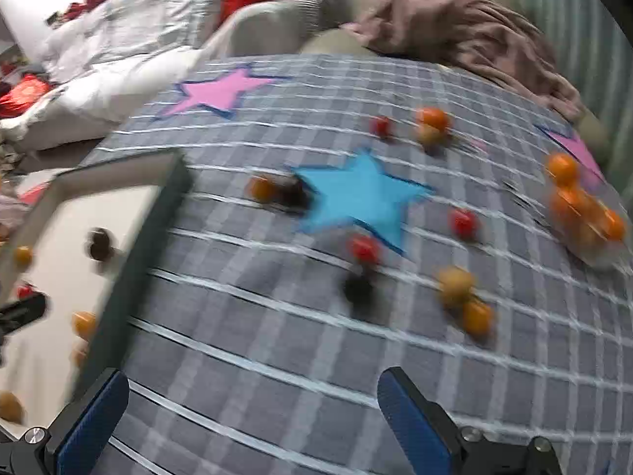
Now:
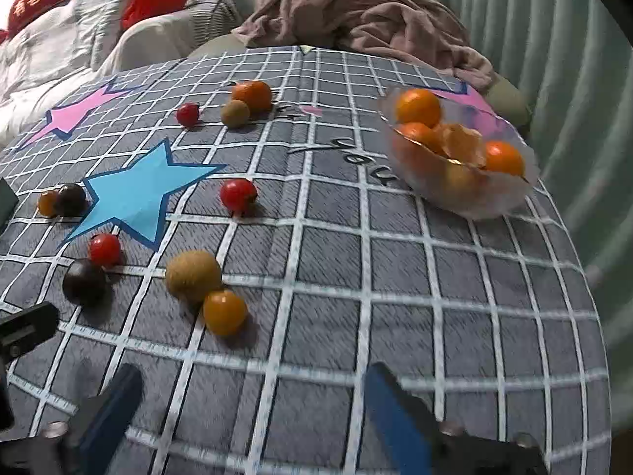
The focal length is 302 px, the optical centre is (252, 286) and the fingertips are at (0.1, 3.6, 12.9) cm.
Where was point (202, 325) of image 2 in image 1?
[462, 328]
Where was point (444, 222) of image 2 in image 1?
[576, 266]
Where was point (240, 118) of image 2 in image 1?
[432, 142]
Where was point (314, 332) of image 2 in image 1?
[524, 338]
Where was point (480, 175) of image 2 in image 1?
[603, 239]
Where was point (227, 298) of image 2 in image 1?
[484, 309]
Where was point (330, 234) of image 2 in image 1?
[526, 268]
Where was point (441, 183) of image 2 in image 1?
[576, 237]
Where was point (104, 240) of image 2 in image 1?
[368, 243]
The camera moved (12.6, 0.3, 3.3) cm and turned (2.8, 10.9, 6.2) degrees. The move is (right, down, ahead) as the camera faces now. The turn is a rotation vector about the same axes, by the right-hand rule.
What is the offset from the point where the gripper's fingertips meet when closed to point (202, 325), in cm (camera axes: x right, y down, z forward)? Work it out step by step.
In image 1: (462, 328)
Lens distortion: too large to triangulate
Depth by eye ≈ 14.2 cm
Right of the camera = (x − centre x) × depth ÷ focal length = (202 − 252) × 14.2 ÷ 302 = -2.4 cm
Down from the camera = (y − centre y) × depth ÷ focal length = (325 − 286) × 14.2 ÷ 302 = 1.8 cm
Offset = (right, down, depth) − fingertips = (-2.4, 1.8, 14.2) − (0.1, 3.6, 12.9) = (-2.5, -1.8, 1.3) cm
If I closed now, would that point be between the fingertips? no
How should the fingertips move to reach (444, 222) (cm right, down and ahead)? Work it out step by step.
In image 1: (576, 266)
Lens distortion: too large to triangulate
Depth by eye ≈ 16.2 cm
Right of the camera ≈ 12.3 cm
Down from the camera ≈ -4.1 cm
Offset = (right, down, depth) − fingertips = (12.3, -4.1, 16.2) − (0.1, 3.6, 12.9) = (12.2, -7.7, 3.3) cm
If I closed now, would that point be between the fingertips? no
